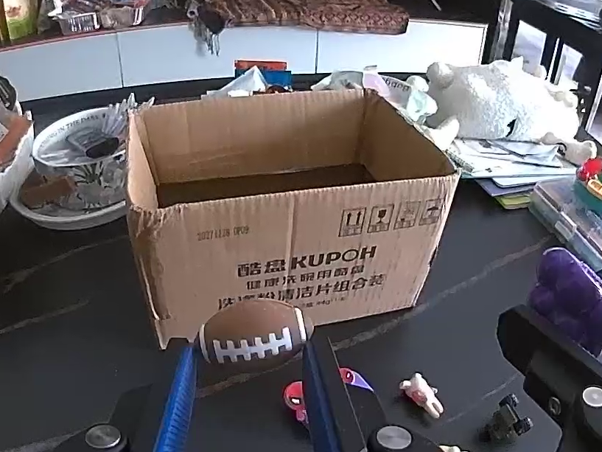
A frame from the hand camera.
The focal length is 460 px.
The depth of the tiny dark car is 27.9 cm.
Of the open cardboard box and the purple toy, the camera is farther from the open cardboard box.
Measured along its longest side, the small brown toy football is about 3.1 cm.
